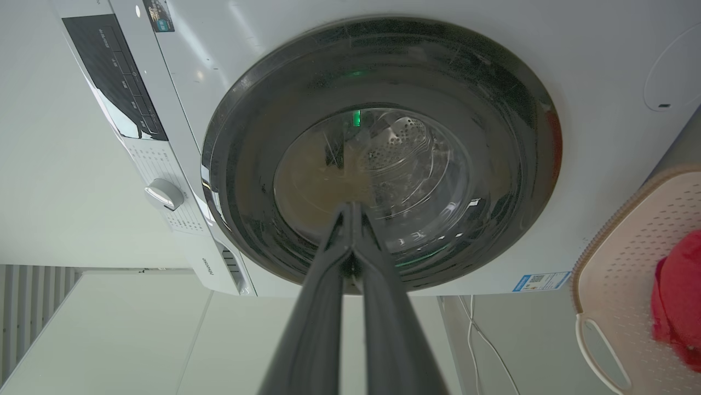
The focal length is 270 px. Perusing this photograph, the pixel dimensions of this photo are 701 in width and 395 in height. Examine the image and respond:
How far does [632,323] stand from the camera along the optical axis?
16.44 inches

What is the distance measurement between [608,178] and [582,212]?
0.071 m

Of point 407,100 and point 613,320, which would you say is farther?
point 613,320

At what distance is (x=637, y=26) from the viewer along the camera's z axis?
0.296 metres

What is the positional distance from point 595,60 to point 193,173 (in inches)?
22.32

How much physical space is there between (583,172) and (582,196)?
0.053 m

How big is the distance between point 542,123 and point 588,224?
30.6 cm

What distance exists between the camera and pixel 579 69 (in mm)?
326

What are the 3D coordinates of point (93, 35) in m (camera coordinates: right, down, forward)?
(-0.303, -0.194, 0.311)

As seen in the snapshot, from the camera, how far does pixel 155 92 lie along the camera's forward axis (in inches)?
13.59

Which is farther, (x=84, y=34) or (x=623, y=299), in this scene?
(x=623, y=299)

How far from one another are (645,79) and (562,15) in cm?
16.6

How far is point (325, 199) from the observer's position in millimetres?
474

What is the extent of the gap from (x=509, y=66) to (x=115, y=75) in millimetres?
473

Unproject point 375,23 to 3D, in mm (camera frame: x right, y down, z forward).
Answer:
(28, -173, 270)

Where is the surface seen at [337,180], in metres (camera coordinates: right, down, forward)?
(-0.016, -0.027, 0.455)

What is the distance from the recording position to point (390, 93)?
29.9 cm

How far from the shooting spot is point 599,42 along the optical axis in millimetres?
307

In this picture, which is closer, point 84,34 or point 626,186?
point 84,34

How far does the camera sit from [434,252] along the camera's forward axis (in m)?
0.493

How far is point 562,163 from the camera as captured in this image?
40.8cm
